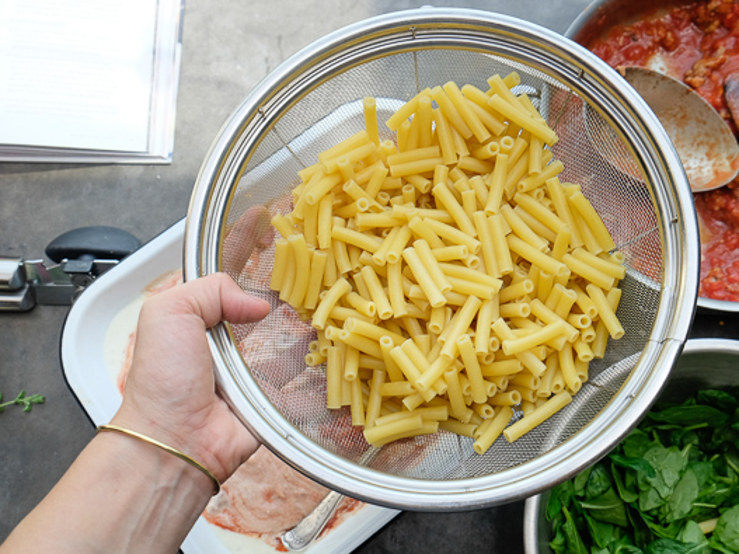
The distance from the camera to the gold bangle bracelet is 39.3 cm.
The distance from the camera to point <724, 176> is 51.2 cm.
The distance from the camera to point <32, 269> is 55.0 cm.
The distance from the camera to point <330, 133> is 47.6 cm.
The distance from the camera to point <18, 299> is 55.8 cm.
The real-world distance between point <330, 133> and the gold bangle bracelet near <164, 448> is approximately 18.9 cm.
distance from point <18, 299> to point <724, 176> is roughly 44.8 cm
